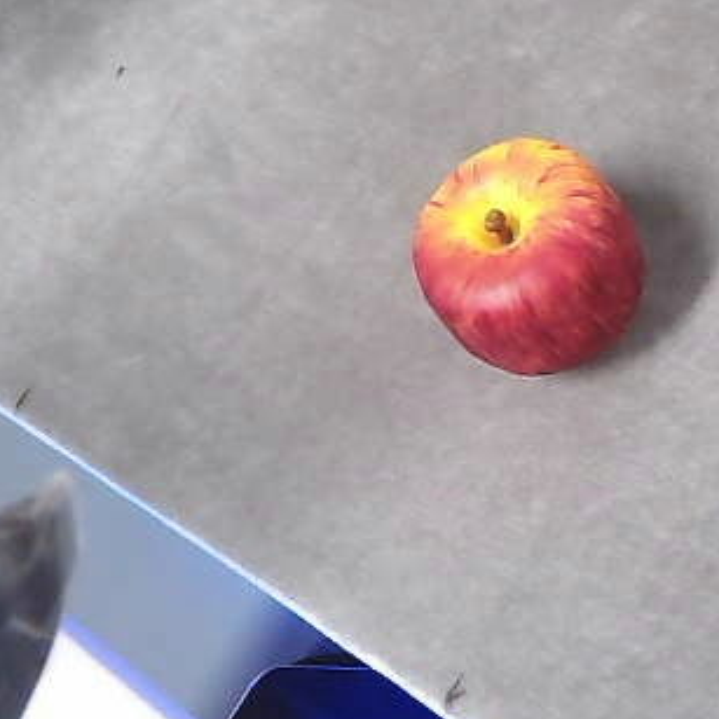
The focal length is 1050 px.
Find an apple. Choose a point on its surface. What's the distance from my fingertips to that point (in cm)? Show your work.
Where the fingertips would meet: at (446, 513), depth ≈ 13.4 cm
Apple: at (530, 265), depth ≈ 31.1 cm
Ahead = object depth - fingertip depth = 31.1 - 13.4 = 17.7 cm
Right of the fingertips ≈ 2.5 cm
Down from the fingertips ≈ -3.9 cm
Distance = √(ahead² + right² + down²) = √(17.7² + 2.5² + (-3.9)²) = 18.3 cm
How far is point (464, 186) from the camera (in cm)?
33.1
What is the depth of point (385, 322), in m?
0.395
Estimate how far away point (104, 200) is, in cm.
46.4
